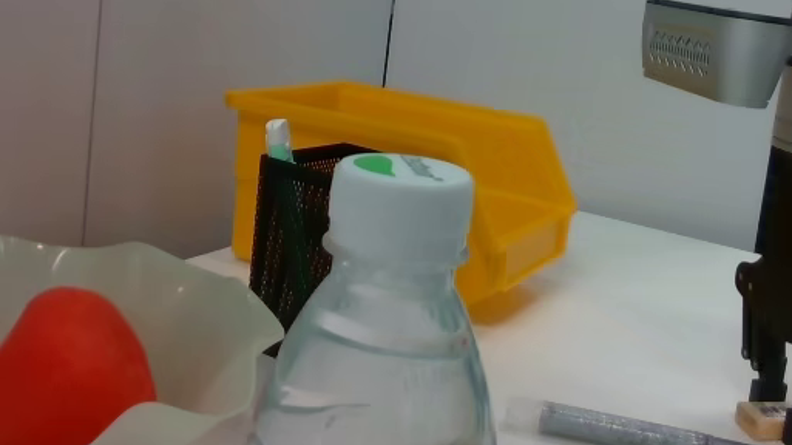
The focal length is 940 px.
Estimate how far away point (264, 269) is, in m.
0.511
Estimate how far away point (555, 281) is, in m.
0.694
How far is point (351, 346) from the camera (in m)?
0.202
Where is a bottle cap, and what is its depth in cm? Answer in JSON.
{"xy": [402, 195], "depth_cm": 19.7}
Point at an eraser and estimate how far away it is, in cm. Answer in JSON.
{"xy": [763, 422], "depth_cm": 48.3}
